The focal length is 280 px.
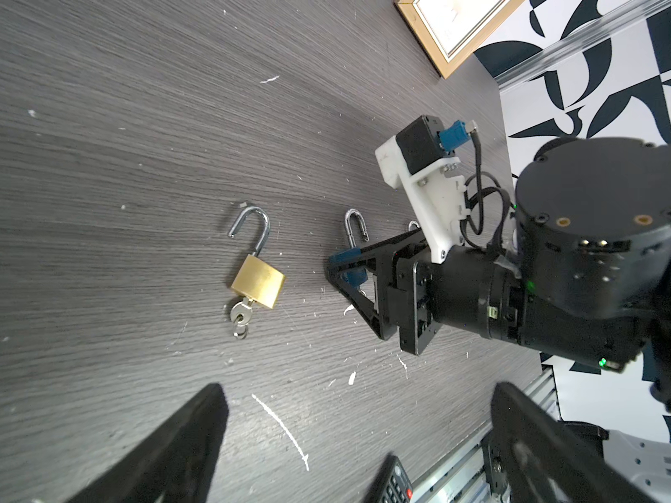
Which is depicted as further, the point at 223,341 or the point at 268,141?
the point at 268,141

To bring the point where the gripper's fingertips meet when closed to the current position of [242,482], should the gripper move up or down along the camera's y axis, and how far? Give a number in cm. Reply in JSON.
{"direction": "down", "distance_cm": 9.8}

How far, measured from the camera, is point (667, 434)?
1.704 feet

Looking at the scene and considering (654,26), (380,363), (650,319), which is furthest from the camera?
(654,26)

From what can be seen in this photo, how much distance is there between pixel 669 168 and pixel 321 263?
223mm

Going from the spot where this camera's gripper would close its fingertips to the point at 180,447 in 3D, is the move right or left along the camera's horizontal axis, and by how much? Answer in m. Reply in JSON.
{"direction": "left", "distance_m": 0.048}

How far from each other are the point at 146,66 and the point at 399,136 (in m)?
0.176

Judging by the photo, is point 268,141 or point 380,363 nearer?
point 268,141

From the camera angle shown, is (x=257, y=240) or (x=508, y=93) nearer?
(x=257, y=240)

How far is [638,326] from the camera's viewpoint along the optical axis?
12.5 centimetres

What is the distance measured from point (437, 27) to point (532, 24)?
0.380 meters

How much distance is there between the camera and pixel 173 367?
0.607 ft

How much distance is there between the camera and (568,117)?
649mm

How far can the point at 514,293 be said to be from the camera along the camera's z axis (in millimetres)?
167

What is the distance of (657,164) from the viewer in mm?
97

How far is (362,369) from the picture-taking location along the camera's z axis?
0.282m

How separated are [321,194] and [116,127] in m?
0.155

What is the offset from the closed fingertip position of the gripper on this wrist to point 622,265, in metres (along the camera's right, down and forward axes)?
(0.097, -0.042, -0.002)

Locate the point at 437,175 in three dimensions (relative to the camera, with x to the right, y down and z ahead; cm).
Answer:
(7.0, -4.9, 18.6)

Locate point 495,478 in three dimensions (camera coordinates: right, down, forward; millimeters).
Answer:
(229, 302, 396)

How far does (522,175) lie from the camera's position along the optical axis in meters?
0.124

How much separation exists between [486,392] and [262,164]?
0.455 meters

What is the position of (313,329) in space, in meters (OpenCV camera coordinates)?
(-0.017, 0.064, 0.252)

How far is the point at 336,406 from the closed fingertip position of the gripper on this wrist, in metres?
0.180

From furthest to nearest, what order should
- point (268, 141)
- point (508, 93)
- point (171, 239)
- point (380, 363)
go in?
point (508, 93) → point (380, 363) → point (268, 141) → point (171, 239)

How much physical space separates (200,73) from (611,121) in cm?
83.9

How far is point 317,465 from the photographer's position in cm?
23.8
